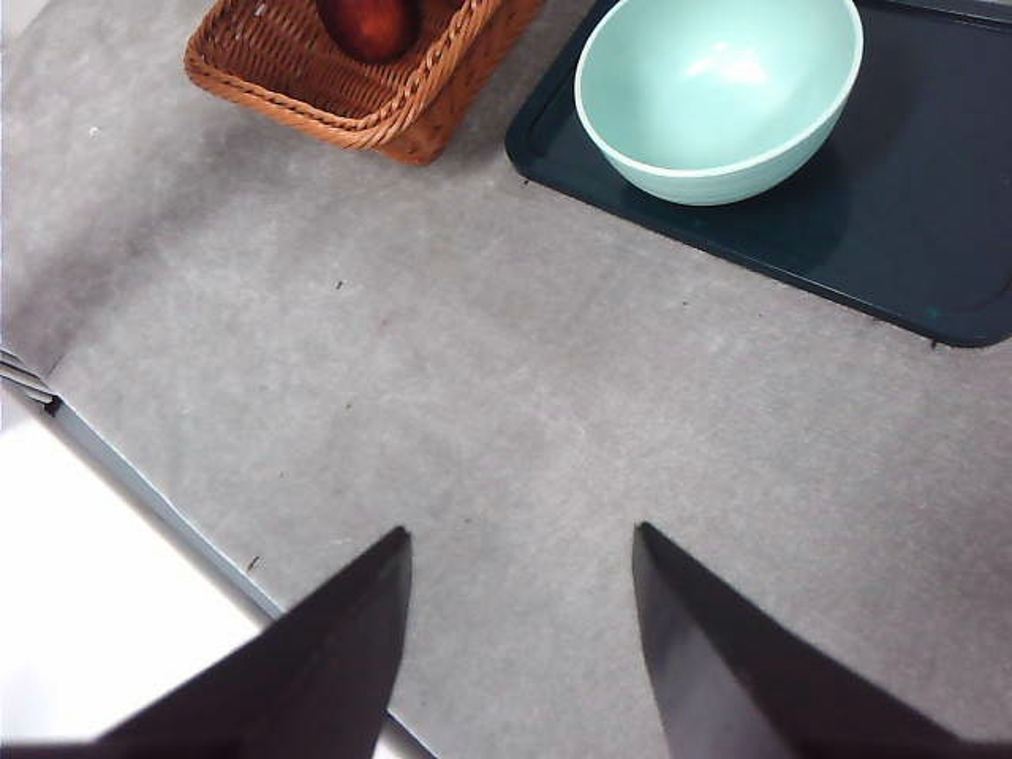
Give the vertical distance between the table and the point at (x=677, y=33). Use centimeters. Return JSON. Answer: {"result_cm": 2.9}
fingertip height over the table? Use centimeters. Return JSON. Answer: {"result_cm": 18.7}
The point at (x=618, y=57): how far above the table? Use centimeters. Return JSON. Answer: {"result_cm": 4.3}
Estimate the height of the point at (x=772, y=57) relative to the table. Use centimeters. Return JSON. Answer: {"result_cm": 1.8}
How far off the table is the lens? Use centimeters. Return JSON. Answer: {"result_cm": 30.6}
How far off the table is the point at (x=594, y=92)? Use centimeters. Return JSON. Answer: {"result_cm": 5.0}
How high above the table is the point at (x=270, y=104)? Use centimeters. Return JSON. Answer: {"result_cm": 6.1}
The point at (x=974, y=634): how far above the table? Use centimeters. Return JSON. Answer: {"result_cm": 0.0}
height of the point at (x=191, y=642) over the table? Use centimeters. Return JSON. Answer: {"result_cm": 0.0}
